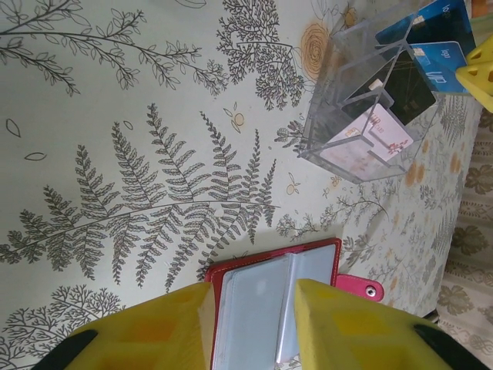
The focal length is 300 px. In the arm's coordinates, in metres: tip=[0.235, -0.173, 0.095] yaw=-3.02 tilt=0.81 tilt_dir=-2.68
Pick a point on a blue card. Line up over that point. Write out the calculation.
Blue card: at (439, 58)
Where the gripper would land: (139, 232)
Gap right in the picture: about 0.209 m
Gap up in the picture: about 0.097 m
Picture right, in the arm's axes = (cos(yaw), sin(yaw)) = (cos(-3.02), sin(-3.02)) = (-0.993, -0.121)
Picture up, in the arm's axes = (-sin(yaw), cos(yaw)) = (0.121, -0.993)
Move = gap right * picture right + gap up * picture up = 0.209 * (-0.993, -0.121) + 0.097 * (0.121, -0.993) = (-0.196, -0.122) m
Goal = tip + move = (0.235, -0.173) + (-0.196, -0.122) = (0.039, -0.295) m
Distance to move = sqrt((-0.196)^2 + (-0.122)^2) = 0.231 m
Already lined up (within 0.02 m)? 0.231 >= 0.02, so no
